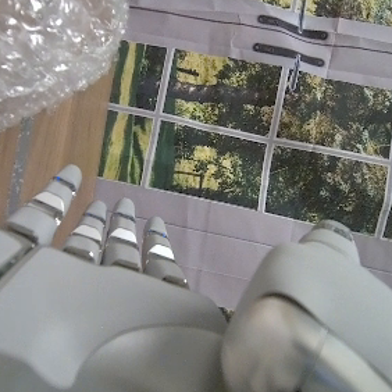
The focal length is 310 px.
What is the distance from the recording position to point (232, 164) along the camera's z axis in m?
0.526

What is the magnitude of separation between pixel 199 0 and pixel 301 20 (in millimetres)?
179

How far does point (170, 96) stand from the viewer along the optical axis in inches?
20.76

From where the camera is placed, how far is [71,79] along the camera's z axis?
0.131 metres

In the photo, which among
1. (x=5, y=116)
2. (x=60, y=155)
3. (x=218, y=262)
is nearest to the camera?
(x=5, y=116)

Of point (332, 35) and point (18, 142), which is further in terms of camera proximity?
point (332, 35)

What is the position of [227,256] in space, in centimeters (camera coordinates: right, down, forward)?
(4.9, 9.0, 50.6)

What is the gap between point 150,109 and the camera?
0.522 meters

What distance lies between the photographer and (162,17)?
537mm

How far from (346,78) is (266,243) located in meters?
0.292

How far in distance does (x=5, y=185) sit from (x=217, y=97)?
0.387m

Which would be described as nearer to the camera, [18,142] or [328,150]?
[18,142]

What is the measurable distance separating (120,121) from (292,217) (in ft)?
1.073

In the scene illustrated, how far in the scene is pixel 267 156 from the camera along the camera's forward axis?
53.1 cm

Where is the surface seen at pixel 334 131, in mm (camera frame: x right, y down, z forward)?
(229, -100, 531)

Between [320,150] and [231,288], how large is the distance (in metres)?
0.257

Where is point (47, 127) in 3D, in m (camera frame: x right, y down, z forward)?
(-0.143, -0.061, 0.287)

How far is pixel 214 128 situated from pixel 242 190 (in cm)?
10.9

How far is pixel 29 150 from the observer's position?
0.255m

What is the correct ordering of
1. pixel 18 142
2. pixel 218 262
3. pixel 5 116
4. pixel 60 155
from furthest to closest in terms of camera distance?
pixel 218 262 > pixel 60 155 > pixel 18 142 > pixel 5 116

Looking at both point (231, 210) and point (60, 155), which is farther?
point (231, 210)

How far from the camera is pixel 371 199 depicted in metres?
0.527

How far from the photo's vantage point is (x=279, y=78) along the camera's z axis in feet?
1.750
